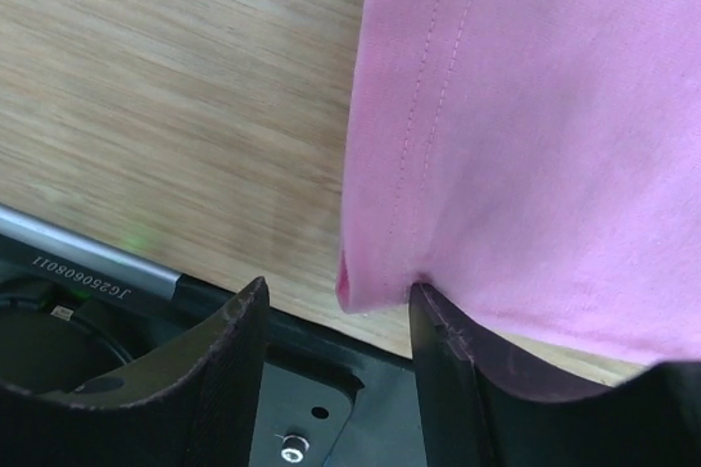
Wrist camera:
Q1. lateral offset of the pink cloth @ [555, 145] from the end effector's fingertips. [inches] Count right as positive.
A1. +2.1

Q2. Distance the end effector must still advance to draw even with the pink cloth (inches)?
A2. 0.5

